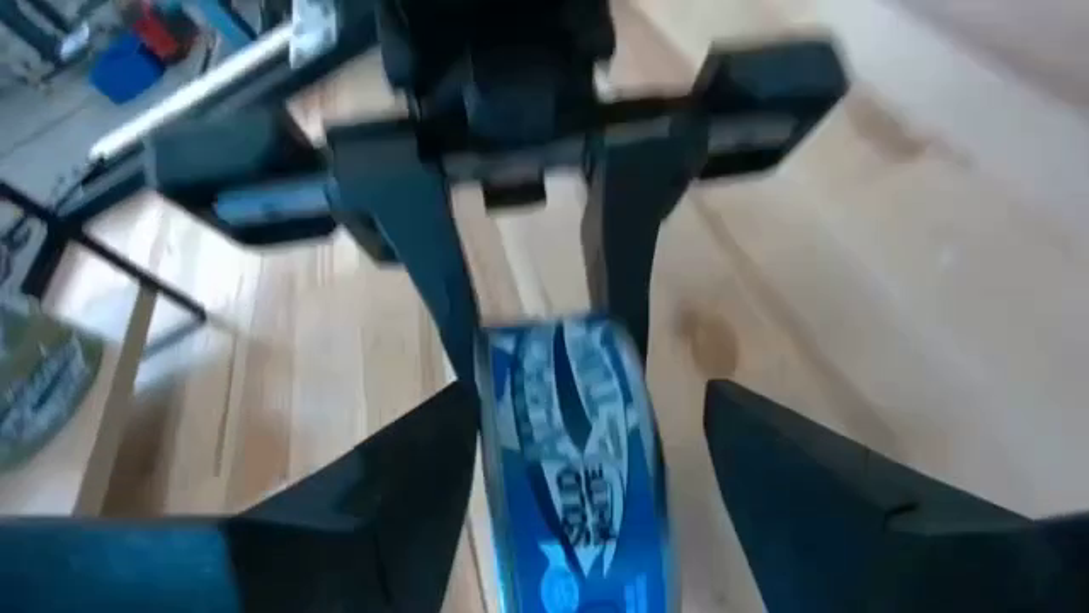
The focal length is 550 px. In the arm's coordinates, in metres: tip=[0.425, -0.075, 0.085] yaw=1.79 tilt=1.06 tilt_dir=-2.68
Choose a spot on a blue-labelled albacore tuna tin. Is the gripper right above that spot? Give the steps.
Blue-labelled albacore tuna tin: at (572, 453)
Where the gripper would land: (695, 530)
Error right in the image ≈ -0.004 m
Error up in the image ≈ -0.010 m (measured in the arm's xy plane; from this camera angle, the point appears above the landing spot)
Image right, in the arm's axes = (cos(yaw), sin(yaw)) = (cos(1.79), sin(1.79)) = (-0.217, 0.976)
Image up, in the arm's axes = (-sin(yaw), cos(yaw)) = (-0.976, -0.217)
Move = error right · image right + error up · image up = -0.004 · (-0.217, 0.976) + (-0.010) · (-0.976, -0.217) = (0.011, -0.002) m
Goal = tip + move = (0.425, -0.075) + (0.011, -0.002) = (0.436, -0.077) m
Length of the move = √(0.011² + (-0.002)²) = 0.011 m
Lined up (within 0.02 m)? 0.011 < 0.02, so yes
